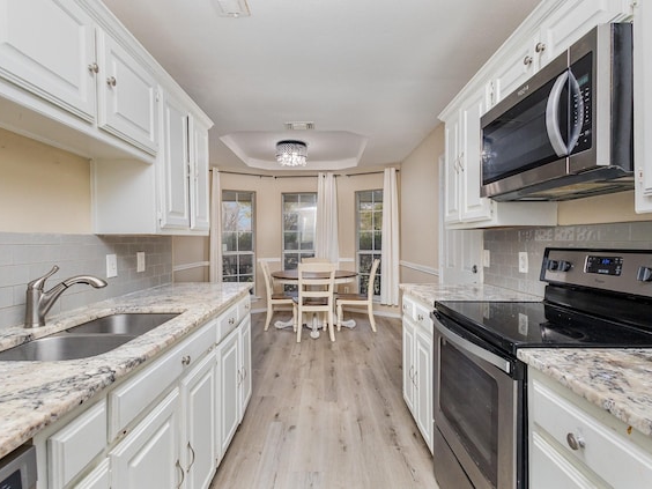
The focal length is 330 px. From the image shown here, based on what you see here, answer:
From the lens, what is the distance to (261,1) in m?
1.57

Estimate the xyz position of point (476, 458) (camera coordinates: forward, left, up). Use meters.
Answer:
(1.23, -0.55, -0.78)

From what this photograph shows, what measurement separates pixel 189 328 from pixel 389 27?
1.79 metres

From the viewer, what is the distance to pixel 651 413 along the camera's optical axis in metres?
0.63

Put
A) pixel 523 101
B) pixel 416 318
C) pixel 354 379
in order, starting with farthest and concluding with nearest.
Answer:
pixel 354 379 → pixel 416 318 → pixel 523 101

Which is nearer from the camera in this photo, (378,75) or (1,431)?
(1,431)

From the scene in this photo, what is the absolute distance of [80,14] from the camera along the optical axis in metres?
1.18

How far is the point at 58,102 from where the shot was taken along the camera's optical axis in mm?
1073

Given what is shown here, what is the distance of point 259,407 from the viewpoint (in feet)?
7.84

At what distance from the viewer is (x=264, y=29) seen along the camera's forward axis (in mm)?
1774

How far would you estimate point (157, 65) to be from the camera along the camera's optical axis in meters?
1.71

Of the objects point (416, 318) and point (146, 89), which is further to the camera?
point (416, 318)

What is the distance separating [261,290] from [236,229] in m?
1.06

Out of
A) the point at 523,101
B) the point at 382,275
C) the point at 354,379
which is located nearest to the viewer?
the point at 523,101

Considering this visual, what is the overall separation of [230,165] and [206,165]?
2.56 m

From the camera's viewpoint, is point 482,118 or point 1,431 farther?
point 482,118

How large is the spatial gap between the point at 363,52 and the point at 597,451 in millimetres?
2085

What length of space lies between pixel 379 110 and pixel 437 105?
48 centimetres

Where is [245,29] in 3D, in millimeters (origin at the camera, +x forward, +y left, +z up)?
(1773, 430, 1149)

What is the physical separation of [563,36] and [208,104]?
2.41 m

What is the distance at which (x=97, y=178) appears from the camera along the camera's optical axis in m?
1.75

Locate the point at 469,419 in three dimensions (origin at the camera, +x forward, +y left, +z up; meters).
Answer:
(1.30, -0.56, -0.68)

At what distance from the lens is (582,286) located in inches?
56.7
